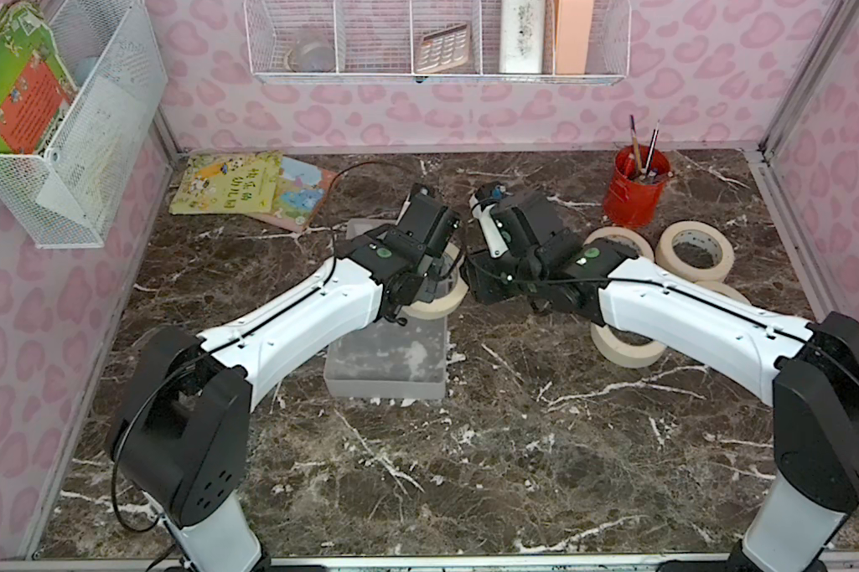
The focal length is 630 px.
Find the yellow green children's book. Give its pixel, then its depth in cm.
(249, 184), 118.0 cm
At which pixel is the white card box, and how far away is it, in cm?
(523, 4), 93.8 cm
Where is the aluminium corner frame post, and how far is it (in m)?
(764, 157), 1.250 m
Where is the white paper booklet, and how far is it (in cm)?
(90, 188), 72.6 cm
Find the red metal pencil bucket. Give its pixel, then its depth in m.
(634, 185), 1.036 m
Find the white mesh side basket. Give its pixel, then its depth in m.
(71, 195), 0.738 m
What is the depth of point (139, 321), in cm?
100.2
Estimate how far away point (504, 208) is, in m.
0.706
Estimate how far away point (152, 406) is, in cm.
49.4
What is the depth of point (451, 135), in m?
1.249
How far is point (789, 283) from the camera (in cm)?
103.8
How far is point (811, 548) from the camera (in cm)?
57.2
